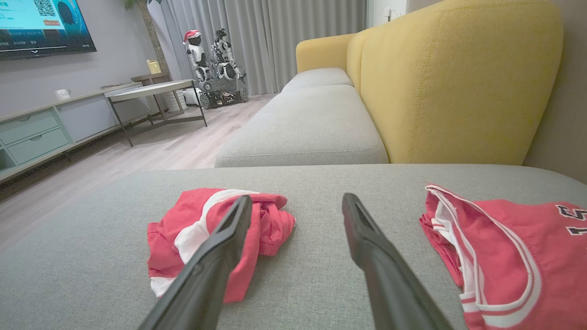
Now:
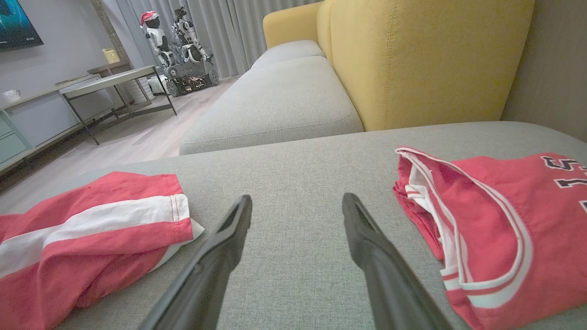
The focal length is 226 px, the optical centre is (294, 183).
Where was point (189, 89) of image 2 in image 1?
[220, 103]
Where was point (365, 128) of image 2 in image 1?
[390, 159]
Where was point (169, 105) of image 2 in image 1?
[201, 117]
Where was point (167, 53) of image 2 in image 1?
[204, 68]
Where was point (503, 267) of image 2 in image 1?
[514, 295]
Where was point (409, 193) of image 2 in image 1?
[434, 225]
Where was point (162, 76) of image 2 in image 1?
[197, 89]
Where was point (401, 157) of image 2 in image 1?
[429, 193]
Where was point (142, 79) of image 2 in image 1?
[179, 91]
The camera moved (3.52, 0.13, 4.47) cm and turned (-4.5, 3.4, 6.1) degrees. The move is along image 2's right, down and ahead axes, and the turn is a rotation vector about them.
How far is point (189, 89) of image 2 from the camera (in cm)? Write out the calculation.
Match in image 1: (220, 103)
Lens distortion: small
Corrected for the turn = (220, 103) rotated by (4.5, -3.4, -6.1) degrees = (193, 90)
Shift in x = 193 - 189 = 4 px, too small to triangulate
Estimated depth ≈ 303.6 cm
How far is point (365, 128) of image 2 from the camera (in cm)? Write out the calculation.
Match in image 1: (390, 159)
Lens distortion: small
Corrected for the turn = (390, 159) rotated by (4.5, -3.4, -6.1) degrees = (372, 132)
Shift in x = 372 - 365 = 7 px, too small to triangulate
Estimated depth ≈ 65.0 cm
